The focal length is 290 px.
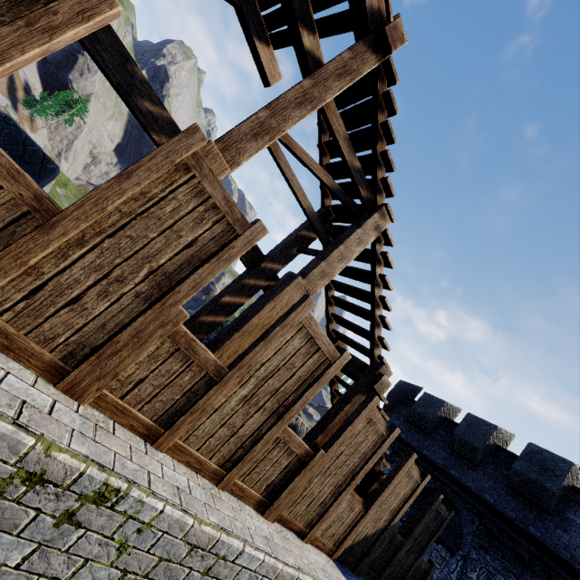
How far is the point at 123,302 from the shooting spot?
2439mm

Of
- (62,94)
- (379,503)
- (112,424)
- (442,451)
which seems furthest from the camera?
(62,94)

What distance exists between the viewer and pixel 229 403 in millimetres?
3201

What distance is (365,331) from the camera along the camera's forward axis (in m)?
5.55

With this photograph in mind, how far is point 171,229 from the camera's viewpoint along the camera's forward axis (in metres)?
2.49

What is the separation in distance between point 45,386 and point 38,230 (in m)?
1.19

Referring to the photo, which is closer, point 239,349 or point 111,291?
point 111,291

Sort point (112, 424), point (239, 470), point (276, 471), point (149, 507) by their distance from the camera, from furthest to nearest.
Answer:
point (276, 471) → point (239, 470) → point (112, 424) → point (149, 507)

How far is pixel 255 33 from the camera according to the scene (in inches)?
210

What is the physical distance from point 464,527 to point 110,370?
14.2m

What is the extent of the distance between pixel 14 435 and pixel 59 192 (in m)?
72.5

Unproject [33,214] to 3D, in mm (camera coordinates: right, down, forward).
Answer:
(-1786, -528, 2023)

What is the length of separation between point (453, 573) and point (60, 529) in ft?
44.0

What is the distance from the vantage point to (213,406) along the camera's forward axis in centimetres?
311

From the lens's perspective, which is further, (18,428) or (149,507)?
(149,507)

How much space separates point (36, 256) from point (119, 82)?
286cm

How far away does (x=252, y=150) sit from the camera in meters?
3.37

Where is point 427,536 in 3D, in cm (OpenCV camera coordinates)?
(307, 552, 648)

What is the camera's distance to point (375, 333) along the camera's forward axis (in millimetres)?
5266

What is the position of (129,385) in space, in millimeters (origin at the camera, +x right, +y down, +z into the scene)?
(-1466, 871, 2643)

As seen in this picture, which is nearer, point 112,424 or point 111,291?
point 111,291

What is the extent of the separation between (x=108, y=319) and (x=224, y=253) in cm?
111

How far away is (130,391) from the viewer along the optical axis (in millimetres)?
2672
